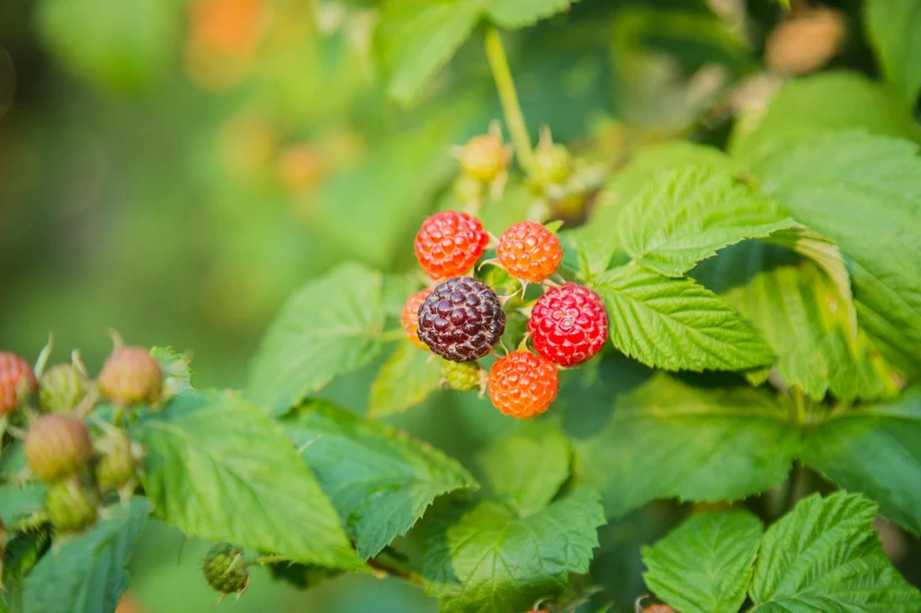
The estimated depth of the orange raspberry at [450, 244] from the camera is 17.0 cm.
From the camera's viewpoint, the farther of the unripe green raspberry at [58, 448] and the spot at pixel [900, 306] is the spot at pixel [900, 306].
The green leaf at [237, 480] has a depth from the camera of 14.8 cm.
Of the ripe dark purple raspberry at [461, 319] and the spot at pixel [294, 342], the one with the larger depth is the spot at pixel [294, 342].
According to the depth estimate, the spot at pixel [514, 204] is 23.0 cm from the camera.
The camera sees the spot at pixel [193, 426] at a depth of 15.2 cm.
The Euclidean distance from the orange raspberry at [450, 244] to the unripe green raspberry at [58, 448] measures 6.6 cm.
